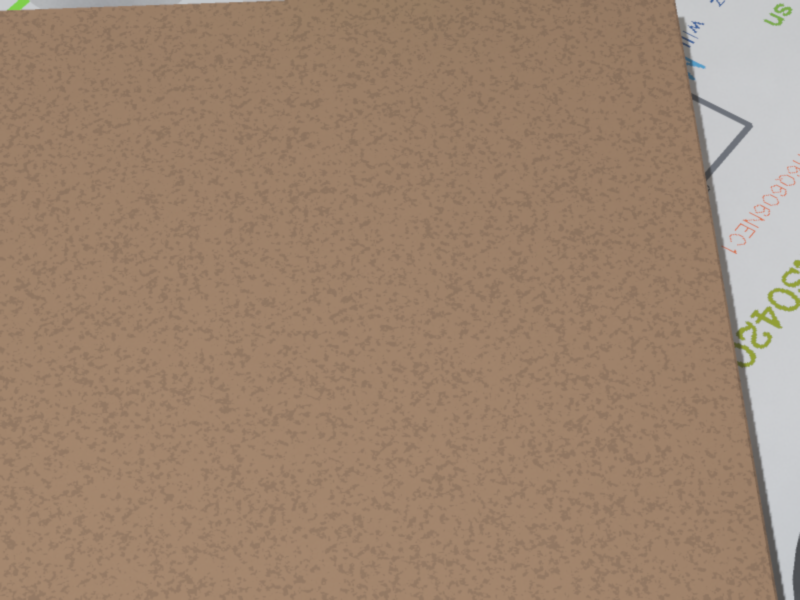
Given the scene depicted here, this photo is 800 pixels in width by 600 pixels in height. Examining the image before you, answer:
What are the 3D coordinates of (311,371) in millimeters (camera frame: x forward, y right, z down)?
(673, -25, 20)

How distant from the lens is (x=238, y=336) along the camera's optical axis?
2.234 ft

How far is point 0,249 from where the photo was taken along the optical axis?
0.70 metres

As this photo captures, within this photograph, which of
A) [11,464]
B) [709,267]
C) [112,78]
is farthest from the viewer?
[112,78]

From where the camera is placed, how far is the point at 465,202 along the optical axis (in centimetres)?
71.2

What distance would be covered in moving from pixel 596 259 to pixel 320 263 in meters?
0.08

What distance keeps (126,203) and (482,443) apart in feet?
0.44

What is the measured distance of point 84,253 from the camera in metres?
0.70

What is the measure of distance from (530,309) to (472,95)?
0.278 ft

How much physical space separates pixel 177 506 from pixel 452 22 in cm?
19.7

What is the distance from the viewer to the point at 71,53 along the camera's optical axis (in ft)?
2.46

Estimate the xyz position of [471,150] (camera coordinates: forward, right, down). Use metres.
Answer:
(0.725, 0.021, -0.045)

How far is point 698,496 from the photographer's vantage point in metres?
0.65

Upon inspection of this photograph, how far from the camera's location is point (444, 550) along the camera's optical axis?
2.088 feet

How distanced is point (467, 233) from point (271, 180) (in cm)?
6.1

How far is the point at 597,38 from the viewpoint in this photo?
0.75m

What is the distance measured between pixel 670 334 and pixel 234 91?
0.518ft

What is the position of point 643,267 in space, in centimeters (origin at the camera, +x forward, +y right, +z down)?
(69.6, 7.0, -0.9)

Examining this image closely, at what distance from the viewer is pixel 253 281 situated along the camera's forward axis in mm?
693

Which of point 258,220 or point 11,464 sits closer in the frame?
point 11,464

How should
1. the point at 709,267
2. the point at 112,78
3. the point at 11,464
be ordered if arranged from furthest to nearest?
1. the point at 112,78
2. the point at 709,267
3. the point at 11,464

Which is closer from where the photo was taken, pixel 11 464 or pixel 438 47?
pixel 11 464
